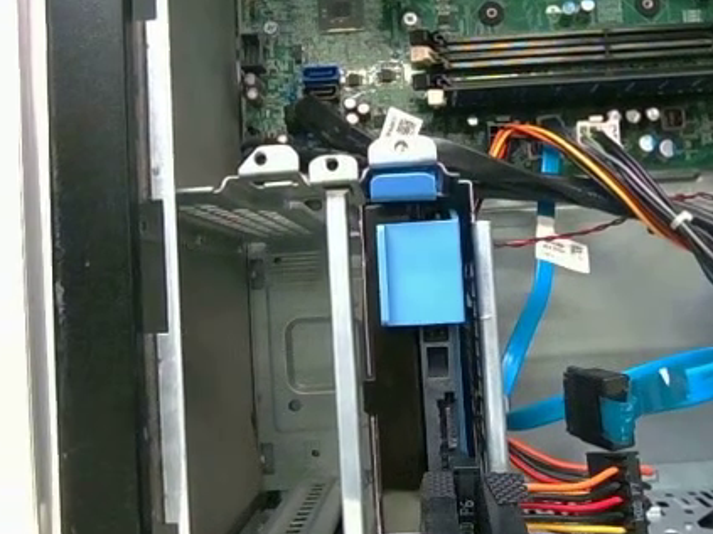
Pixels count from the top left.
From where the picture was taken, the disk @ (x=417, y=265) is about 16.8 cm away.
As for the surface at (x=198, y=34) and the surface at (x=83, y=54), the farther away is the surface at (x=198, y=34).
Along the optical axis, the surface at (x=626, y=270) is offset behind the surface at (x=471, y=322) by 14.2 cm.
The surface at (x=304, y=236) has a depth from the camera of 31.1 cm.
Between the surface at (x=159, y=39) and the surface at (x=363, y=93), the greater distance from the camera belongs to the surface at (x=363, y=93).
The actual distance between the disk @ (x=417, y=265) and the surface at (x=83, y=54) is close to 9.4 cm.
